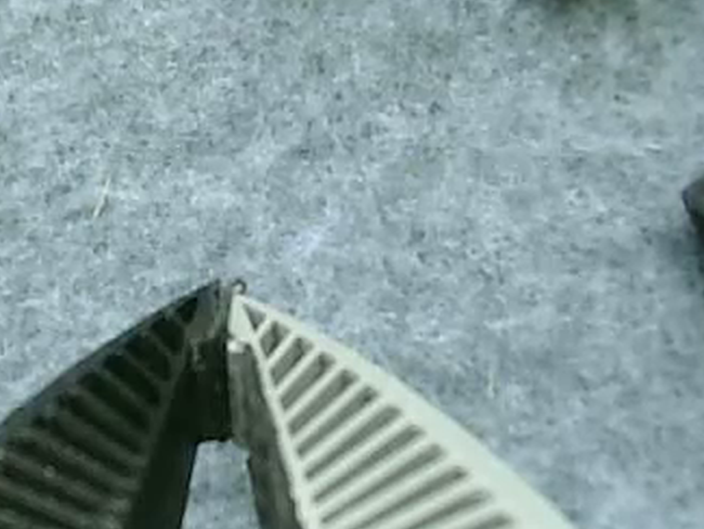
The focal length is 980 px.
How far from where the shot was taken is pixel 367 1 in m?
0.133

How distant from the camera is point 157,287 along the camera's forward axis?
0.141 metres

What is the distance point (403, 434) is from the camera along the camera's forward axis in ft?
0.336

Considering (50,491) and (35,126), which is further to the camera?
(35,126)

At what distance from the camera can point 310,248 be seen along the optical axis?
0.137m

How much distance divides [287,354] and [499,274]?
34 millimetres

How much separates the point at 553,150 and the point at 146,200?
2.27 inches

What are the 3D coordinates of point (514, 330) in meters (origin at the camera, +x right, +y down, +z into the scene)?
(0.021, 0.009, 0.133)

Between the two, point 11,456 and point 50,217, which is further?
point 50,217

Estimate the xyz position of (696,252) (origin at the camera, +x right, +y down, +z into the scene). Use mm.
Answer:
(44, -2, 128)

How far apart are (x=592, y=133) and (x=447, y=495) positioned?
0.057 m

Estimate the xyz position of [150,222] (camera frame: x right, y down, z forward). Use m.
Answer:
(-0.029, -0.006, 0.140)

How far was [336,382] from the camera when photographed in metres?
0.110

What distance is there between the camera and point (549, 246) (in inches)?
5.17

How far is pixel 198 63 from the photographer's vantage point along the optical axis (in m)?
0.138

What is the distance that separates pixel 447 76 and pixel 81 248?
0.059 metres

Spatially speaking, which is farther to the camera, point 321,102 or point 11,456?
point 321,102

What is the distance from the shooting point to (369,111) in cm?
13.4

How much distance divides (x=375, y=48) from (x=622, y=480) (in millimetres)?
65

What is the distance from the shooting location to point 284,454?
9.9 cm

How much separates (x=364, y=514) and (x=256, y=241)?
55 millimetres
